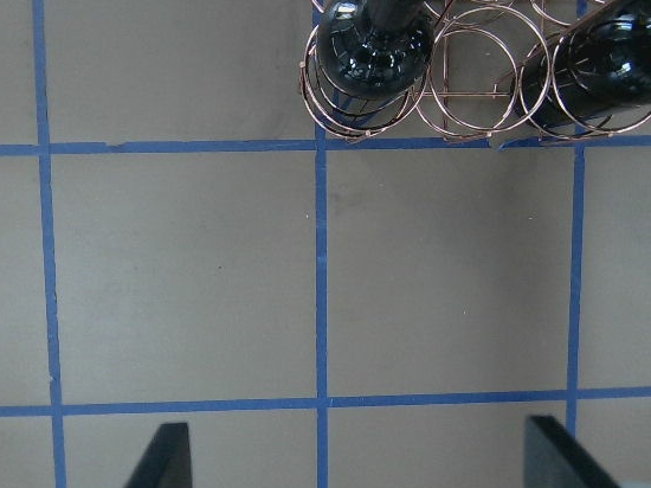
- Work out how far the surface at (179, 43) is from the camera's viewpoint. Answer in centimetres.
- Roughly 47 centimetres.
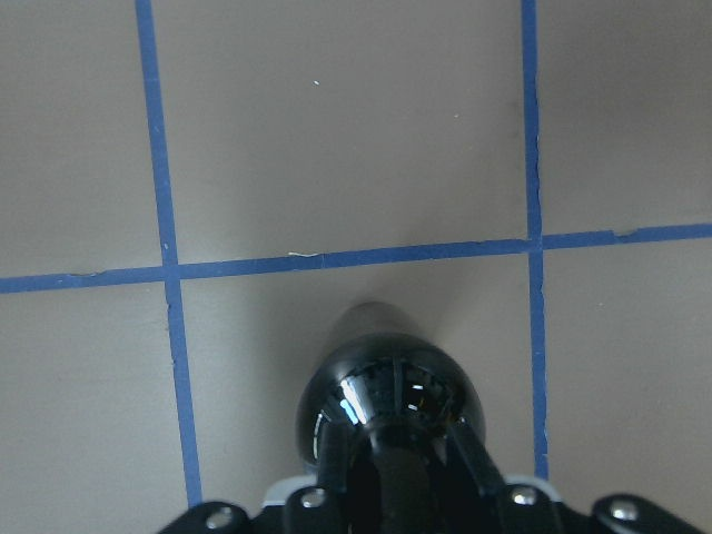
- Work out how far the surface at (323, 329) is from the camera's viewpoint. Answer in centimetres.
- Roughly 35 centimetres.
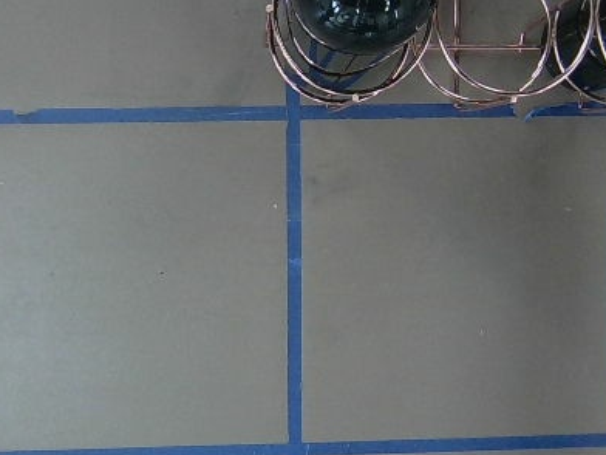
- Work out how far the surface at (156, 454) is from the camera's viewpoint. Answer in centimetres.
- Roughly 51 centimetres.
